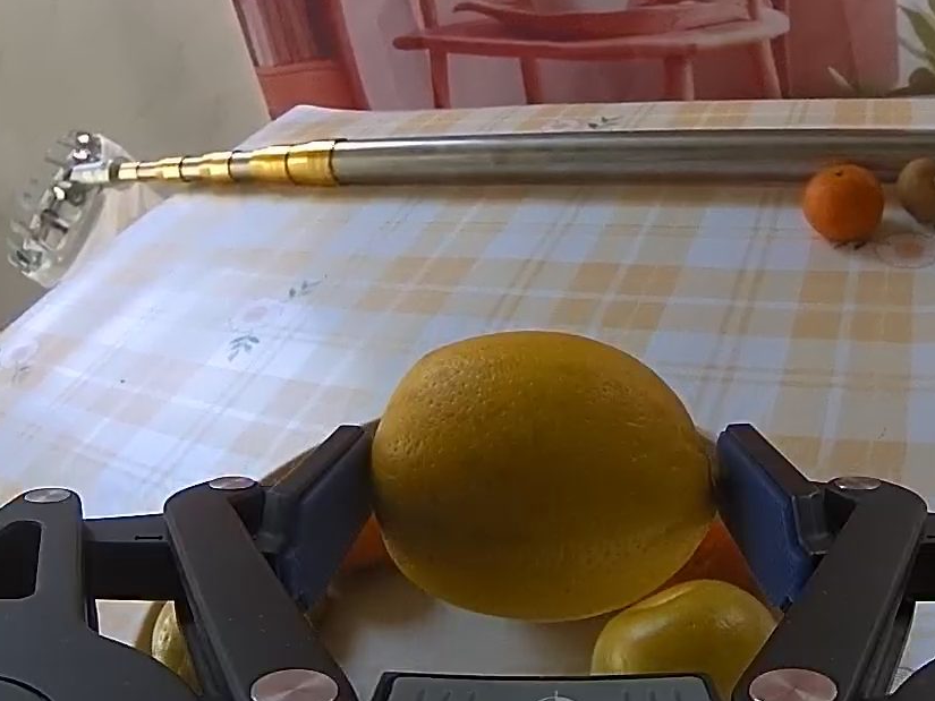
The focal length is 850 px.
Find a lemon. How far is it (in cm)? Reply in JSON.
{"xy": [537, 468], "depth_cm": 12.2}
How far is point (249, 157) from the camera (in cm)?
58.0
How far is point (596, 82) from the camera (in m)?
0.931
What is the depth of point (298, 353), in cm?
38.6
